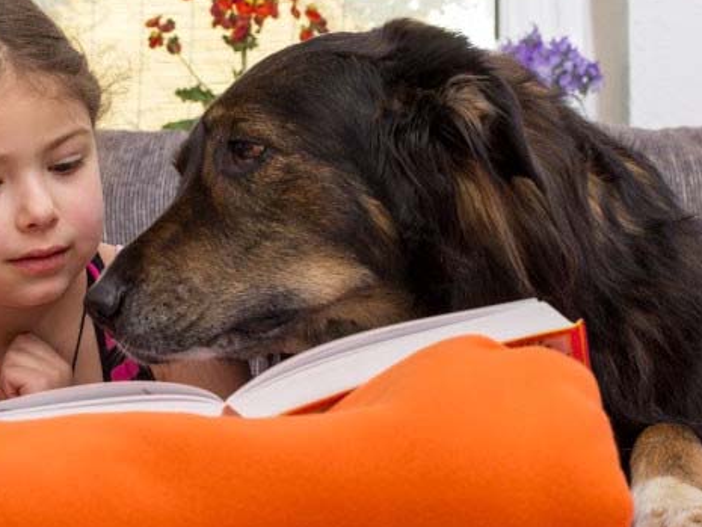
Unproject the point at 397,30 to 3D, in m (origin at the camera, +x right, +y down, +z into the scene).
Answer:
(0.06, -0.29, 1.59)

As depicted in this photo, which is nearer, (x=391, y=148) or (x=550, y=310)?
(x=550, y=310)

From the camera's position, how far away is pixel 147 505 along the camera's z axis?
2.47 ft

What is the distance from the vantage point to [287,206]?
154 cm

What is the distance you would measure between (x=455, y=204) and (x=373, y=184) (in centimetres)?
10

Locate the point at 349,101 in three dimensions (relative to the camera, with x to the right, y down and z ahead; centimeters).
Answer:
(0, -19, 153)

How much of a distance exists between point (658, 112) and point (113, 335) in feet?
7.61

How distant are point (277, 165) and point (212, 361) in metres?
0.37

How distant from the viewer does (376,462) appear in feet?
2.55

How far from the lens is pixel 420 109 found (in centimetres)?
151

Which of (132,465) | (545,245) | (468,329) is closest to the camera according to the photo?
(132,465)

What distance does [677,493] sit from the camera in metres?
1.35

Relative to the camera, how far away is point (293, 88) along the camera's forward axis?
5.04 feet

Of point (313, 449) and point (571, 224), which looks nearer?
point (313, 449)

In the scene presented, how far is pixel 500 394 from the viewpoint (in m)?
0.84

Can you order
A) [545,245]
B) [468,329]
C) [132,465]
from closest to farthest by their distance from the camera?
1. [132,465]
2. [468,329]
3. [545,245]

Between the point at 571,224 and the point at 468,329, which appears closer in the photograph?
the point at 468,329

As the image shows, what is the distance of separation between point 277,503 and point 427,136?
80cm

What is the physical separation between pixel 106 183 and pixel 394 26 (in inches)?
34.4

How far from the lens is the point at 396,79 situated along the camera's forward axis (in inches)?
60.5

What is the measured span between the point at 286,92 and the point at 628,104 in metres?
2.20

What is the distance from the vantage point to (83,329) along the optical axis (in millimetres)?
1817

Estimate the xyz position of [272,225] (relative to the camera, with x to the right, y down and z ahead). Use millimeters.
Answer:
(-95, -46, 1550)
